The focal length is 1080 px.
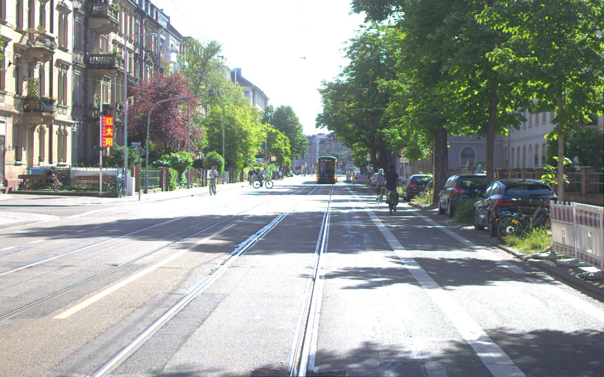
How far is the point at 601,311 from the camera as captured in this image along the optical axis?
12721 mm

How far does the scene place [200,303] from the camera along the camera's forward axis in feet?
39.6

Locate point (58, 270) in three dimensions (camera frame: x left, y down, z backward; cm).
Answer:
(357, 127, -1599)

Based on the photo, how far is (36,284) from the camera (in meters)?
14.1

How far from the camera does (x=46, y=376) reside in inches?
308

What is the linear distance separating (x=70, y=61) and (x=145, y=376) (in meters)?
60.9

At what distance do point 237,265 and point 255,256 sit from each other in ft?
6.49

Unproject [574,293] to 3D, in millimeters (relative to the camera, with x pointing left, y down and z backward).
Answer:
(-3743, 1476, -14680)

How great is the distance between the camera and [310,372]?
8337mm

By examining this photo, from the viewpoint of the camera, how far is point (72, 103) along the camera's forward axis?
2681 inches

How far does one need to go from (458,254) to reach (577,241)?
7.65ft

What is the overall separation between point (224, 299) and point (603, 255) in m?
7.53

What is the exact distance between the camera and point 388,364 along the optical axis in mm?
8501

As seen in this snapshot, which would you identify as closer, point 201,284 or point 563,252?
point 201,284

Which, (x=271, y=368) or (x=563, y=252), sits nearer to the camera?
(x=271, y=368)

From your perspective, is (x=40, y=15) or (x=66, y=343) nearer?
(x=66, y=343)

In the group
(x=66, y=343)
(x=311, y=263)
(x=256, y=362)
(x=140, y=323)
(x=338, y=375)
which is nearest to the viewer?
(x=338, y=375)

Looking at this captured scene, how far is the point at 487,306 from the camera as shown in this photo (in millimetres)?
12623

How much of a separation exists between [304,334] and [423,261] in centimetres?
881

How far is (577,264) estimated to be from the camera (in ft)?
60.6

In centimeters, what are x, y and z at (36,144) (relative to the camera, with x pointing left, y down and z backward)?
(1522, -234, -6217)

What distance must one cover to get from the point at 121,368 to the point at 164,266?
845 centimetres

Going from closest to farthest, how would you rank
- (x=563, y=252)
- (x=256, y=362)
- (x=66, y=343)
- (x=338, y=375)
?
(x=338, y=375), (x=256, y=362), (x=66, y=343), (x=563, y=252)
